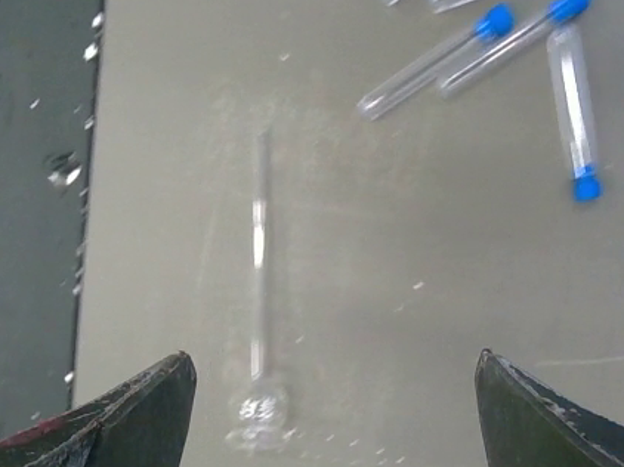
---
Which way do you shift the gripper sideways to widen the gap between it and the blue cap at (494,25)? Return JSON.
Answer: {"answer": "left"}
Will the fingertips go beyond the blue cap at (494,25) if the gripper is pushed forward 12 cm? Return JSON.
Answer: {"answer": false}
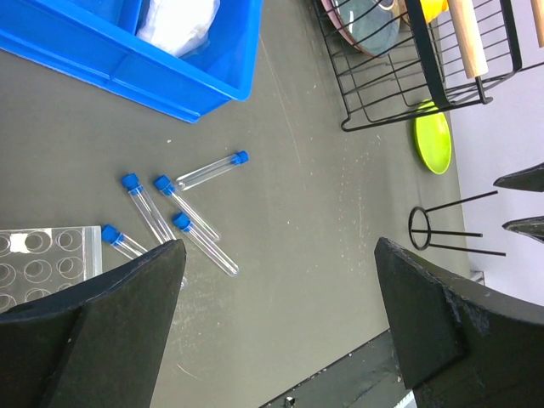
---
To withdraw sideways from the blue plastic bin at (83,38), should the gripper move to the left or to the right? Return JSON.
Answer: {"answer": "right"}
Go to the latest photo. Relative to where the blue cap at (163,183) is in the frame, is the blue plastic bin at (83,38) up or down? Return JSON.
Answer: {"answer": "up"}
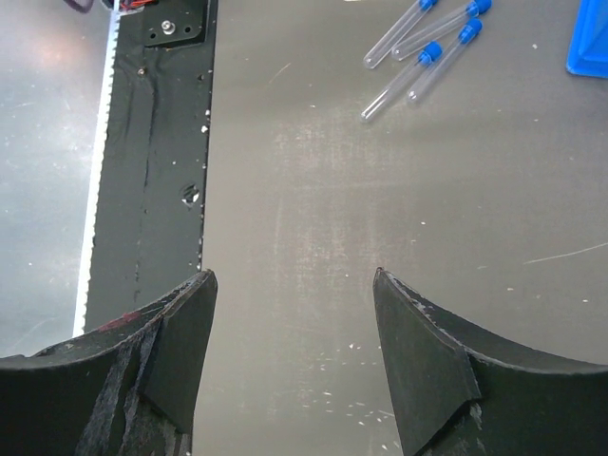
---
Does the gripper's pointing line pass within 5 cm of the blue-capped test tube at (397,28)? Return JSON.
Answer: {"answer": false}
